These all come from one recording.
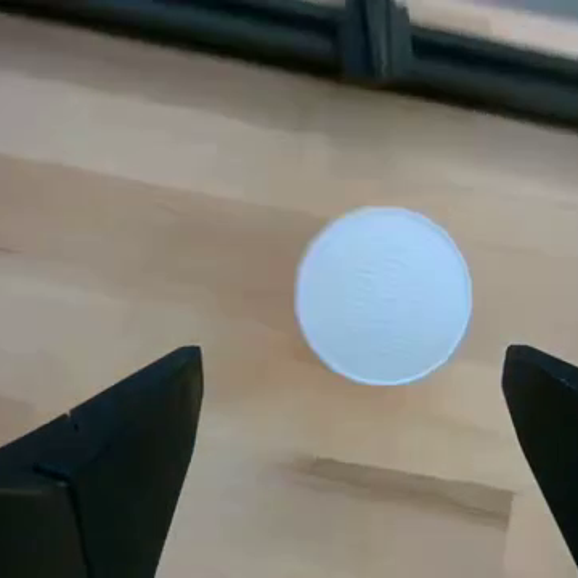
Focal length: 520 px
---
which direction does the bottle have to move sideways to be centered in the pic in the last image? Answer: left
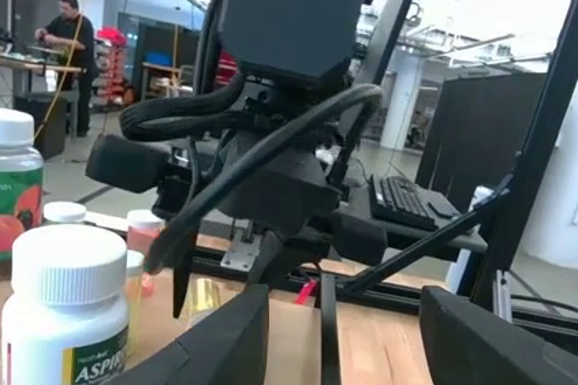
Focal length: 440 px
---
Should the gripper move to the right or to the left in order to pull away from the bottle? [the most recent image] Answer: right
